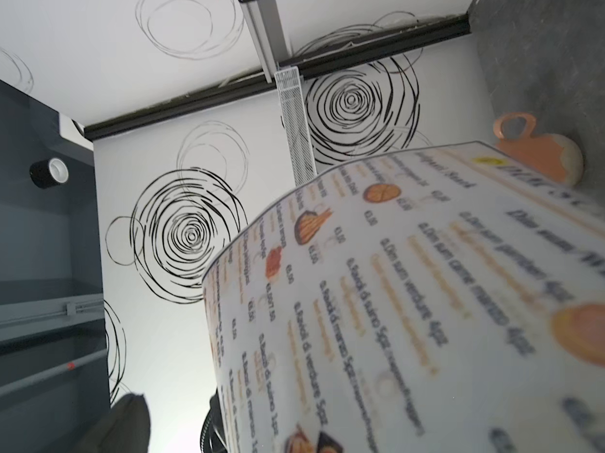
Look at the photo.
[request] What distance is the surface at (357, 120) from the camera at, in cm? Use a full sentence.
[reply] The camera is separated from the surface at (357, 120) by 76.5 cm.
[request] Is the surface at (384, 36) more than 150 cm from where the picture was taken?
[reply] no
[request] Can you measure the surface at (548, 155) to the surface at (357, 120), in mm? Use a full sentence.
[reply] The direct distance between the surface at (548, 155) and the surface at (357, 120) works out to 380 mm.
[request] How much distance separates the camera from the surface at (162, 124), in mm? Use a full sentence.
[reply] The distance between the lens and the surface at (162, 124) is 806 mm.
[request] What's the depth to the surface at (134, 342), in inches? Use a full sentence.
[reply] In this image, the depth of the surface at (134, 342) is roughly 30.0 in.
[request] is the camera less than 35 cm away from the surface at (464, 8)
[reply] no
